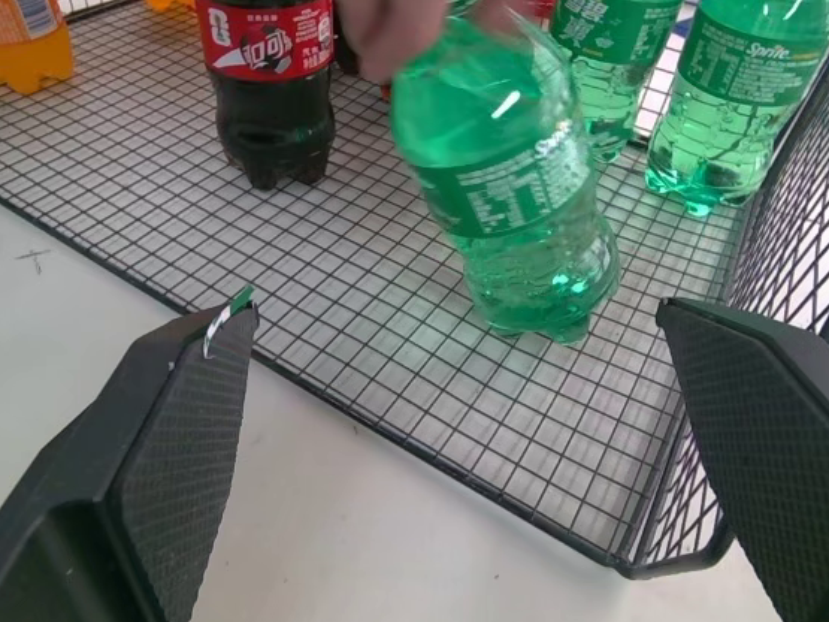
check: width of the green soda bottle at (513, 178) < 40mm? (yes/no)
No.

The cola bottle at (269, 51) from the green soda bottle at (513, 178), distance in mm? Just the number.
146

